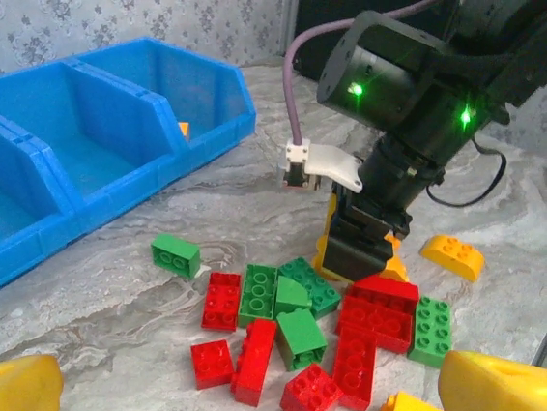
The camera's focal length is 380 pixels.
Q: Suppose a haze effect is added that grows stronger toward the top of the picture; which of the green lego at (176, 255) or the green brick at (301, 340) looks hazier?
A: the green lego
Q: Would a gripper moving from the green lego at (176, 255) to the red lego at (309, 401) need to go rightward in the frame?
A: yes
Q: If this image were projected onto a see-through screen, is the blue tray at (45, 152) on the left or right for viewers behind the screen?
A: right
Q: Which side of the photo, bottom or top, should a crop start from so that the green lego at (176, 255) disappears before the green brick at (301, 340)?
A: top
